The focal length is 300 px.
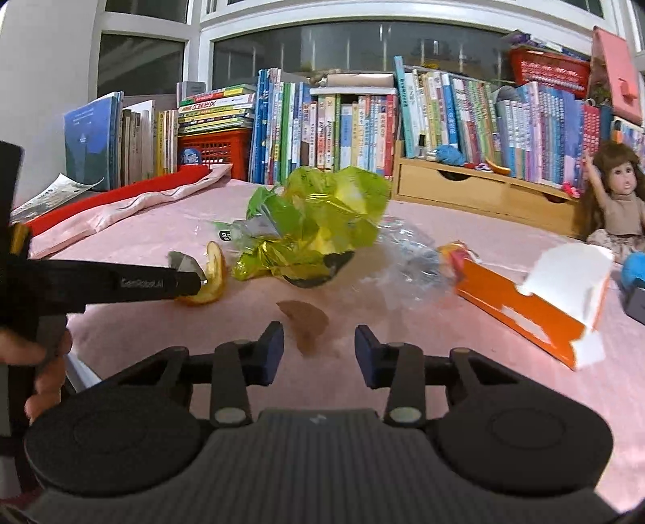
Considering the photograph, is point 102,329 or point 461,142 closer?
point 102,329

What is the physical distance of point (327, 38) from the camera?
0.814 metres

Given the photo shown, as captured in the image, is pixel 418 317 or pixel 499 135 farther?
pixel 499 135

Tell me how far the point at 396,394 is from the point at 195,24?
126.9 centimetres

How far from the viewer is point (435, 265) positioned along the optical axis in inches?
8.63

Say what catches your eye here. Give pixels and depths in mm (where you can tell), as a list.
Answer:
- flat brown scrap (307, 320): 236 mm
- crumpled yellow-green foil wrapper (318, 229): 217 mm
- peel (216, 274): 251 mm
- doll (620, 192)
- opened orange-and-white carton (536, 306): 183 mm

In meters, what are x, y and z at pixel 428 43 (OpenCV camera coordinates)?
(0.336, -0.659, 0.709)

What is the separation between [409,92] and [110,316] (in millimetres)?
696

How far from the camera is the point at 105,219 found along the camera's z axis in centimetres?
41.8

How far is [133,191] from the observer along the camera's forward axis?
0.519 metres

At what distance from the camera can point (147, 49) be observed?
27.94 inches

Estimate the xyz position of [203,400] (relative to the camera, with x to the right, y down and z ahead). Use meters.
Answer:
(-0.069, 0.086, 0.156)

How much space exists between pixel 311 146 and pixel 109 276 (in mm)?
657

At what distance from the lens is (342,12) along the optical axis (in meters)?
0.678

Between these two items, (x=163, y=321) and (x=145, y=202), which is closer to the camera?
(x=163, y=321)

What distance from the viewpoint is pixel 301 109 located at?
0.672 meters

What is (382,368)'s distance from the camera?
0.284 ft

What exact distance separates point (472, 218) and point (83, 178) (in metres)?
0.855
